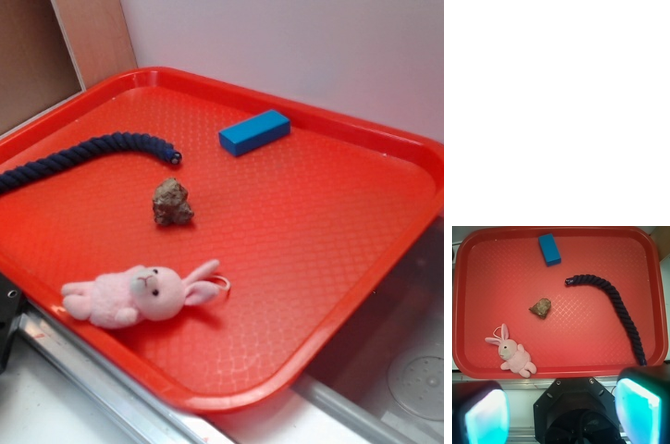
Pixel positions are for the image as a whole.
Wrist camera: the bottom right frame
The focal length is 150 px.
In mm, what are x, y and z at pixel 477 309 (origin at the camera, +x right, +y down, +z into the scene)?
(-164, -51, 290)

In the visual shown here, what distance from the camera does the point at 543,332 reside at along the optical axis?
0.288 meters

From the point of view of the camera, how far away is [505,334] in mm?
279

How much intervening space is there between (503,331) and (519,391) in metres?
0.118

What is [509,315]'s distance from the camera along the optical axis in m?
0.289

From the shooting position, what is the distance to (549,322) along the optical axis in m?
0.289

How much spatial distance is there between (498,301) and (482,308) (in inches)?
1.40

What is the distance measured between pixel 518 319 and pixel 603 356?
17.8 centimetres

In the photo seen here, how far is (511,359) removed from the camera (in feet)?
0.853

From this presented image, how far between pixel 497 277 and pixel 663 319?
1.112ft

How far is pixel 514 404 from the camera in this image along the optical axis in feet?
0.919

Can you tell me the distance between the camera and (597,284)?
290 mm

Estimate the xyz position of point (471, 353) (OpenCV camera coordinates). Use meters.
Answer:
(-0.172, 0.034, 0.284)

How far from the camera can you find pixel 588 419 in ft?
0.620
